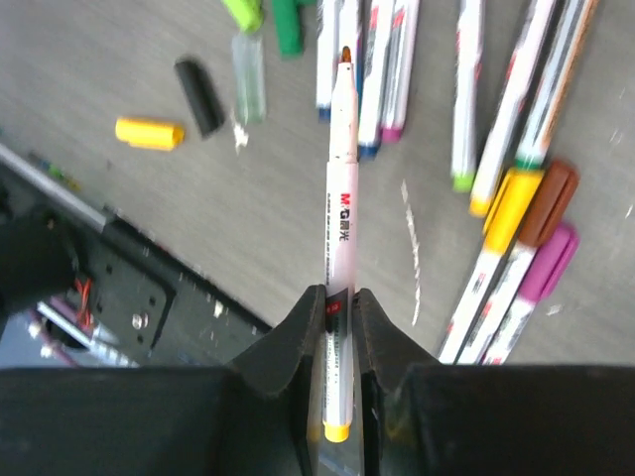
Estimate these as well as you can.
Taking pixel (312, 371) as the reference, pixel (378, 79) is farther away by 0.104 m.
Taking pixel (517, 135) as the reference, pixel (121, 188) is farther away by 0.111 m.
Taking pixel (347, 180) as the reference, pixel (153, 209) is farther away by 0.163 m.
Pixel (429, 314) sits 0.234 m from the camera.
